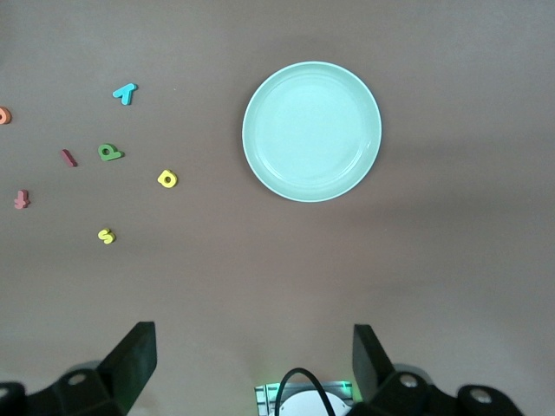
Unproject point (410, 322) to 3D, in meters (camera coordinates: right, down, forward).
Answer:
(0.243, 0.211, 0.619)

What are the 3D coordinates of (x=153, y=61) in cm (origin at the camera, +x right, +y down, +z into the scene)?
(-17.8, -20.9, 47.0)

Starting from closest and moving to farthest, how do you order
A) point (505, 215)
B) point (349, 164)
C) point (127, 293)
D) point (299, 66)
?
1. point (299, 66)
2. point (349, 164)
3. point (505, 215)
4. point (127, 293)

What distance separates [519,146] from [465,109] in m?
0.107

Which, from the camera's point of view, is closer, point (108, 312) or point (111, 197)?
point (111, 197)

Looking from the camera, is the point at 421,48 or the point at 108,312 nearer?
the point at 421,48

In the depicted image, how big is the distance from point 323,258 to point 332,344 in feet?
0.616

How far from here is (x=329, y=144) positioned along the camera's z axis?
19.78 inches

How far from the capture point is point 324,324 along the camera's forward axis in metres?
0.623

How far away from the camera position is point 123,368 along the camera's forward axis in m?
0.118

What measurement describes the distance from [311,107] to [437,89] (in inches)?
7.15

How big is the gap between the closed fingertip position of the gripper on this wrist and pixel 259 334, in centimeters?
50.4

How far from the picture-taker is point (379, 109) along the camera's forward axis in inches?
19.20

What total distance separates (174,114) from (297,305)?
38.3cm

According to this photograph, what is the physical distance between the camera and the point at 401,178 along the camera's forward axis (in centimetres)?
52.3

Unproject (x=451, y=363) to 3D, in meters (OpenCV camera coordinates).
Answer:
(0.336, 0.302, 0.651)

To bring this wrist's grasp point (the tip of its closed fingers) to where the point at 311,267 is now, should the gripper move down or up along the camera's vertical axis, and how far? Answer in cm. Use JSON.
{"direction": "down", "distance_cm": 4.1}

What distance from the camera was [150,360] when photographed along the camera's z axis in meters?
0.144

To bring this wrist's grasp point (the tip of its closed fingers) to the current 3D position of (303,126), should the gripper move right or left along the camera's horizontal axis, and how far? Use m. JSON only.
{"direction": "right", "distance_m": 0.045}

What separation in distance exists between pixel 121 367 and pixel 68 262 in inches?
22.26

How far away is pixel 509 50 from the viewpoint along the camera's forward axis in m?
0.458

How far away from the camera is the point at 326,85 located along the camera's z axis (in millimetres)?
470

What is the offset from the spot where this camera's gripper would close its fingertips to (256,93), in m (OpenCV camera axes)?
(-0.021, -0.219, 0.294)

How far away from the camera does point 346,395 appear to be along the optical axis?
0.685 m

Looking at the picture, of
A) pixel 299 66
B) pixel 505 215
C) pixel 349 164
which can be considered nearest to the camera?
pixel 299 66

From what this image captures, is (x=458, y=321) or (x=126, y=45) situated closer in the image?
(x=126, y=45)

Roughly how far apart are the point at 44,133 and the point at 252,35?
0.347 metres
